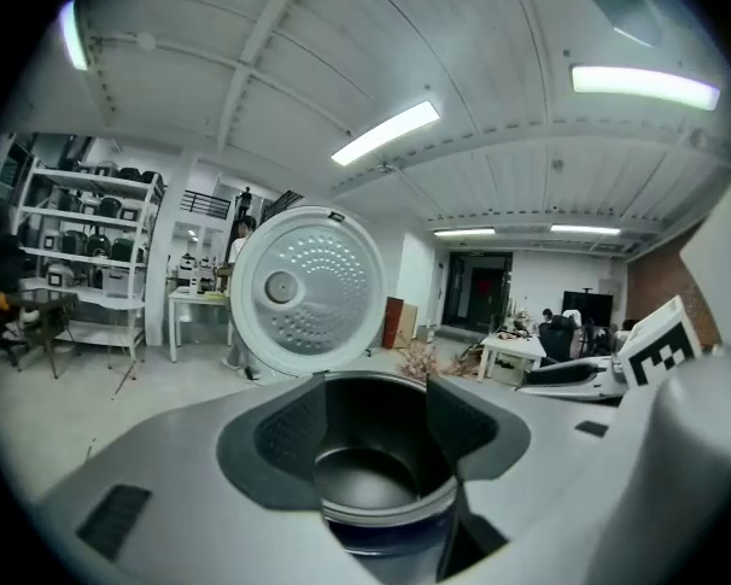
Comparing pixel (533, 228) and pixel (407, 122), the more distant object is pixel (533, 228).
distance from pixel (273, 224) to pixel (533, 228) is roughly 4.51 m
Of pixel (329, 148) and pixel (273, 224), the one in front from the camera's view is pixel (273, 224).
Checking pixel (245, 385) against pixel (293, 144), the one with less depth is pixel (245, 385).
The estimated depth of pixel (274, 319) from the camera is 0.24 m.
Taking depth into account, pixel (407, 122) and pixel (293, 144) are 1.66 m apart.
